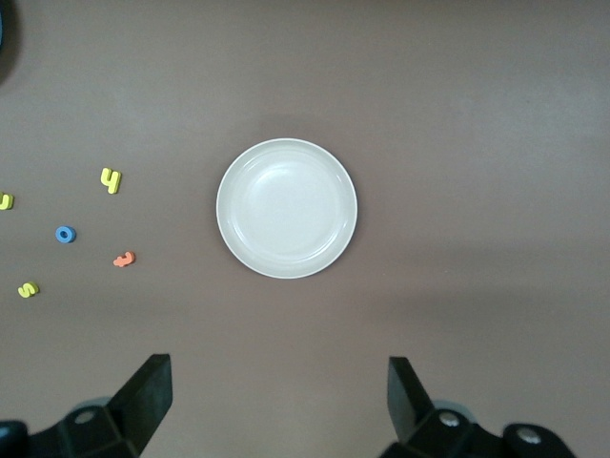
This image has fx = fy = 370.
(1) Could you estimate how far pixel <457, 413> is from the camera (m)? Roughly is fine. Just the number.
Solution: 0.11
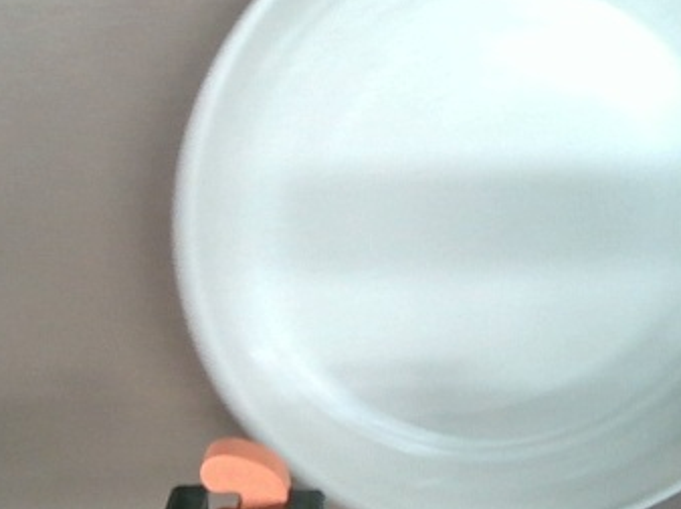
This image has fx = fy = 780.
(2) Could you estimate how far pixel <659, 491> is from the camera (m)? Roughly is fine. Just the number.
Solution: 0.25
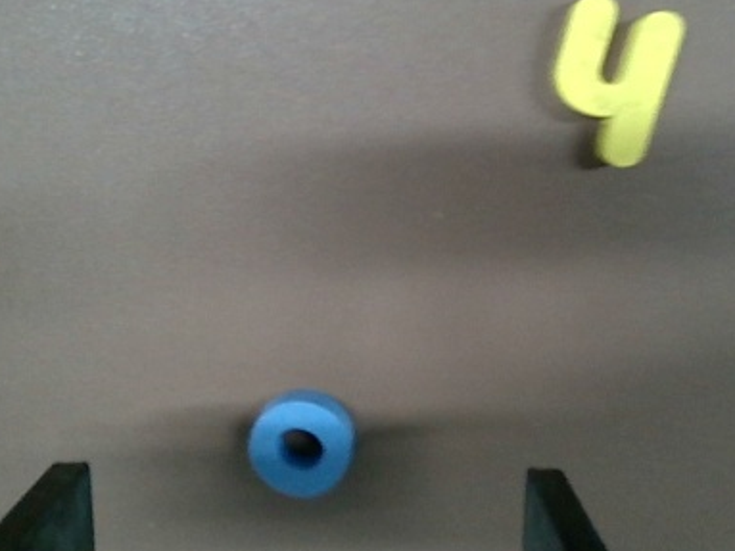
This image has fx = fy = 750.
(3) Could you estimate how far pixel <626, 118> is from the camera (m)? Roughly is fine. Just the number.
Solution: 0.16
